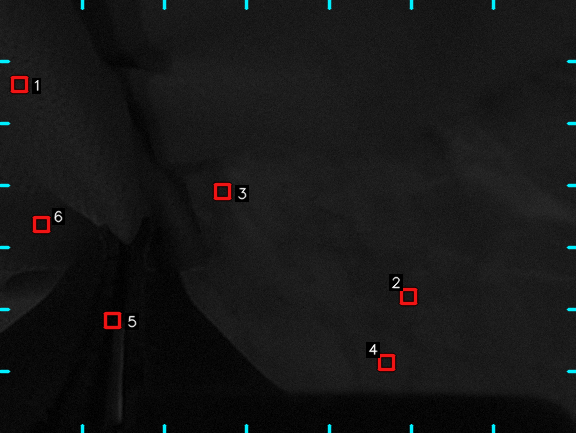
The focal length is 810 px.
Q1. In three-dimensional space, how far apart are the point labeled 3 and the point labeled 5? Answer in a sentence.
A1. I get 5.0 cm.

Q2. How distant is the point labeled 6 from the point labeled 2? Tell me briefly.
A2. Roughly 6.6 cm in a straight line.

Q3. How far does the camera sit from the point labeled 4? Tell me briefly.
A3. Roughly 15.6 cm from the viewpoint.

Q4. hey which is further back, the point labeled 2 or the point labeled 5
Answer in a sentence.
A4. The point labeled 2 sits farther back.

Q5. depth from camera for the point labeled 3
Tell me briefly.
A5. 14.6 cm.

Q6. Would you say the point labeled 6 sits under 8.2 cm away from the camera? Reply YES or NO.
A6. NO

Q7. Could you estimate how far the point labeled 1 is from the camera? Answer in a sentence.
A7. The camera is 11.9 cm from the point labeled 1.

